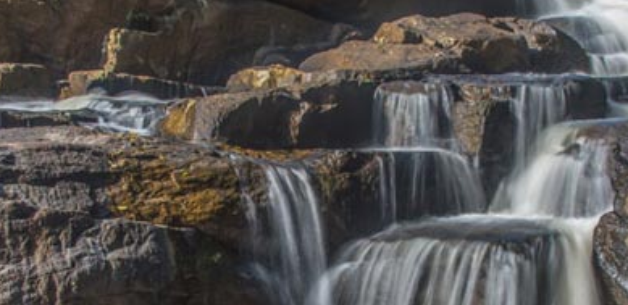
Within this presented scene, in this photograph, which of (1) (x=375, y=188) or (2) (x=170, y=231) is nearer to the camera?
(2) (x=170, y=231)

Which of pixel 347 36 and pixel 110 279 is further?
pixel 347 36

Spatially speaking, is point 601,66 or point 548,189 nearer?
point 548,189

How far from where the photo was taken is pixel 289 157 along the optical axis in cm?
638

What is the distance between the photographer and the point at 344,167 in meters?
6.35

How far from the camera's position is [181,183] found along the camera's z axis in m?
5.13

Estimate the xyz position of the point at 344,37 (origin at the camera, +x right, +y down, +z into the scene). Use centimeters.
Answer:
(53, -196, 1254)

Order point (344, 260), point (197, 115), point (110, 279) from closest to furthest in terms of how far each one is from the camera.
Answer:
point (110, 279) → point (344, 260) → point (197, 115)

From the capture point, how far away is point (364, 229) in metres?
6.38

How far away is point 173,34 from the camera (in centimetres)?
1120

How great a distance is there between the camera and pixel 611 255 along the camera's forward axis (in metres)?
5.35

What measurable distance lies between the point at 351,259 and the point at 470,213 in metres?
1.90

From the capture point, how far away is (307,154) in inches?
257

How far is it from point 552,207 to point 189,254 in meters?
3.88

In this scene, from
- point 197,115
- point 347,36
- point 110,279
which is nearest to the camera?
point 110,279

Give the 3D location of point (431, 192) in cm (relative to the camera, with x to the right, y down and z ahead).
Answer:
(114, 39, 708)

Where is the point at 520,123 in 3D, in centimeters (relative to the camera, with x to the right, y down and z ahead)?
(226, -32, 802)

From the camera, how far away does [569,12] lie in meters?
13.9

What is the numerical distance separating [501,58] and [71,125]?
6758mm

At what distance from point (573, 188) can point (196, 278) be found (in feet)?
13.0

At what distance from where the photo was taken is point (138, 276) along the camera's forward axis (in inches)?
176

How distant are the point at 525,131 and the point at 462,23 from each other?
156 inches

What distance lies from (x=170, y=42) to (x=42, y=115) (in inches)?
168
